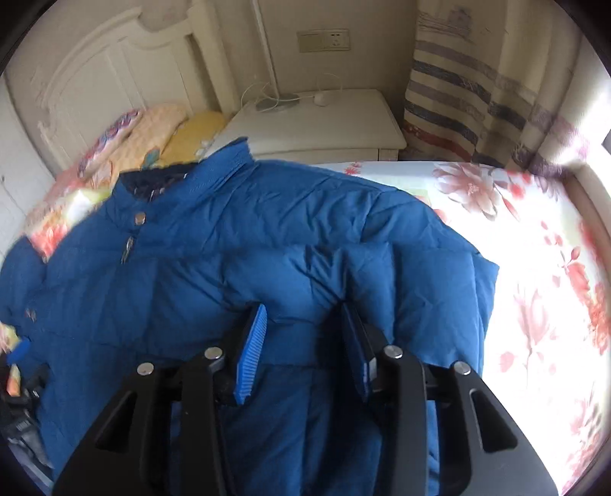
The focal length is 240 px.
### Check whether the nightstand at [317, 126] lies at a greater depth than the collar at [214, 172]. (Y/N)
Y

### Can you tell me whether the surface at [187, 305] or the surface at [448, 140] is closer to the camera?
The surface at [187, 305]

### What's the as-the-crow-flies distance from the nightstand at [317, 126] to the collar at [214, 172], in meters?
0.459 meters

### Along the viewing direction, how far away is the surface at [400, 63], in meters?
0.578 meters

